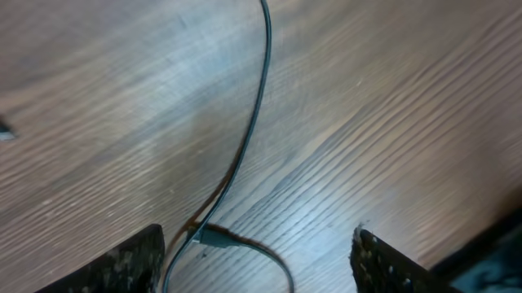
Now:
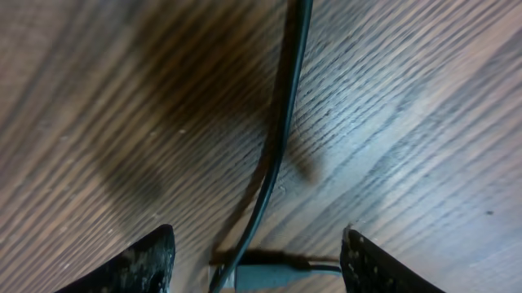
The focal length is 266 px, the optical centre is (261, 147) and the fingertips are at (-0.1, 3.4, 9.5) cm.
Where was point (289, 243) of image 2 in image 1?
[232, 224]
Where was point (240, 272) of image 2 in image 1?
[203, 235]
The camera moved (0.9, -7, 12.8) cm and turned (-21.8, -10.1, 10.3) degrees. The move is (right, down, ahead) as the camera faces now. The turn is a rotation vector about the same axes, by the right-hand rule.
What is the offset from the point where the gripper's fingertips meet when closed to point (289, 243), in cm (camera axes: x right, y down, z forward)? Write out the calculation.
In image 1: (232, 224)
Lens distortion: small
With the camera's turn undone = (232, 224) rotated by (21.8, 10.1, -10.3) degrees = (284, 121)
Disparity in y = 121 - 243 = -122 px
Pixels from centre = 121 - 147 = -26 px
Depth = (focal length × move down - pixels from centre × move ahead) / disparity = (266 × (-7) - (-26) × 12.8) / (-122) = (-1862 - (-332.8)) / (-122) = -1529.2 / (-122) = 12.5 cm
Right of the camera = (x - centre x) × depth / focal length = (289 - 261) × 12.5 / 266 = 1.3 cm
Down from the camera = (y - centre y) × depth / focal length = (243 - 147) × 12.5 / 266 = 4.5 cm
From the fingertips = (right, down, depth) - fingertips = (1.3, 4.5, 12.5) - (-0.1, 3.4, 9.5) = (1.4, 1.1, 3.0) cm
Would the fingertips close on that exact spot? no
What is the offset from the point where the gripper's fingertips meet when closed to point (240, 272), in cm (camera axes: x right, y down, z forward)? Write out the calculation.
In image 1: (203, 235)
Lens distortion: small
With the camera's turn undone = (203, 235) rotated by (21.8, 10.1, -10.3) degrees = (259, 135)
Disparity in y = 135 - 272 = -137 px
Pixels from centre = 135 - 147 = -12 px
Depth = (focal length × move down - pixels from centre × move ahead) / disparity = (266 × (-7) - (-12) × 12.8) / (-137) = (-1862 - (-153.6)) / (-137) = -1708.4 / (-137) = 12.5 cm
Right of the camera = (x - centre x) × depth / focal length = (240 - 261) × 12.5 / 266 = -1.0 cm
Down from the camera = (y - centre y) × depth / focal length = (272 - 147) × 12.5 / 266 = 5.9 cm
From the fingertips = (right, down, depth) - fingertips = (-1.0, 5.9, 12.5) - (-0.1, 3.4, 9.5) = (-0.9, 2.5, 3.0) cm
Would the fingertips close on that exact spot? no
